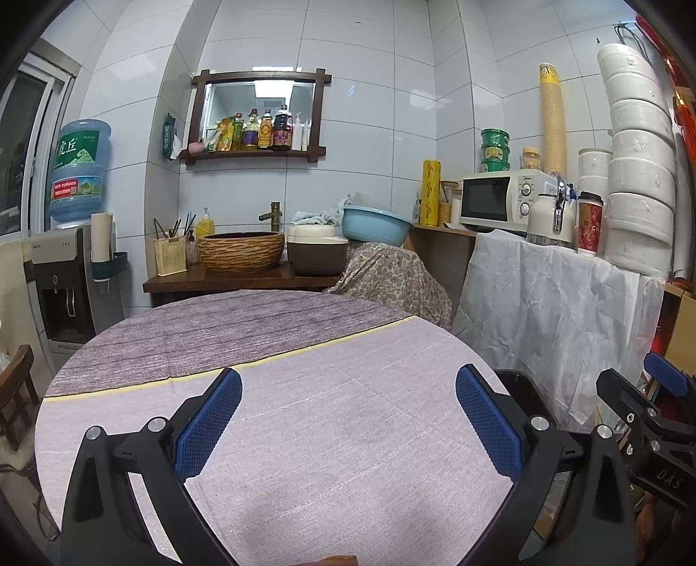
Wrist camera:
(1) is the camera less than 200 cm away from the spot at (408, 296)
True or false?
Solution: True
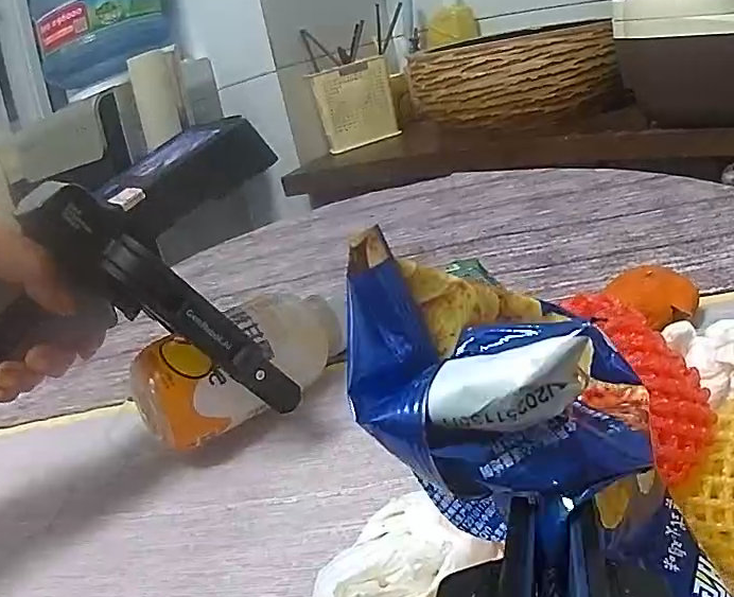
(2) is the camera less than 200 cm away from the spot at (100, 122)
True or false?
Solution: True
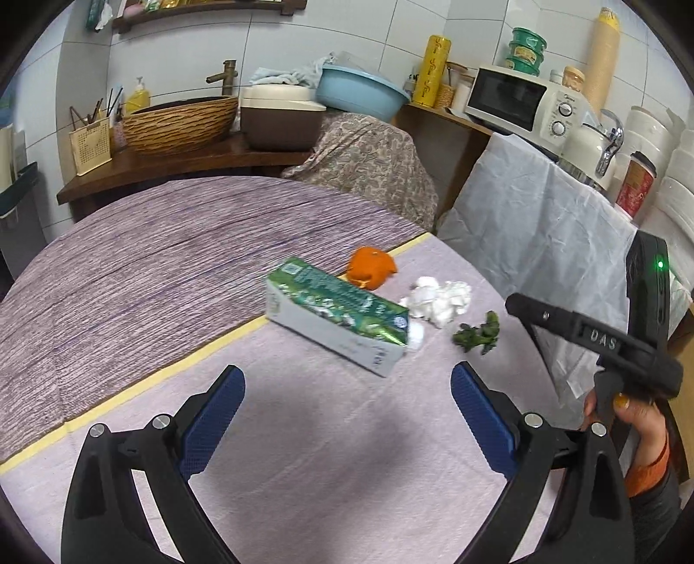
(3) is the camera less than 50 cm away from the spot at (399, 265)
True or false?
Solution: True
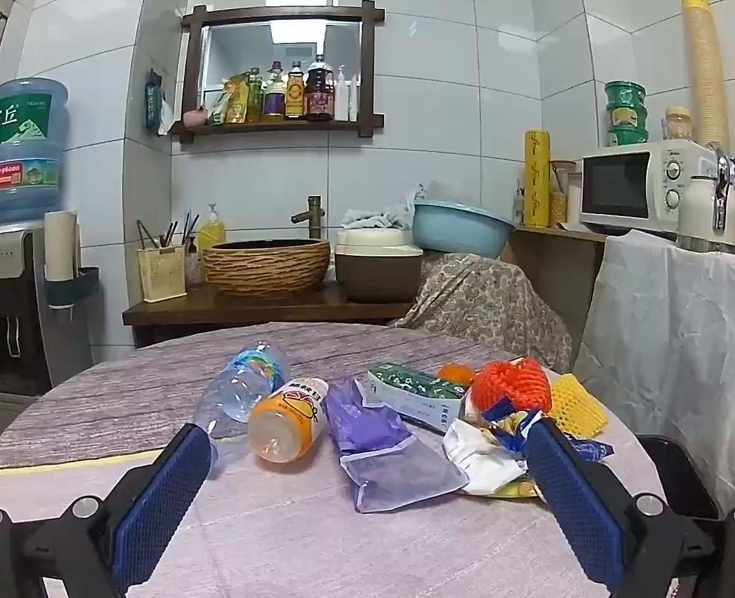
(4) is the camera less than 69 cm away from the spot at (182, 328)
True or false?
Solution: False
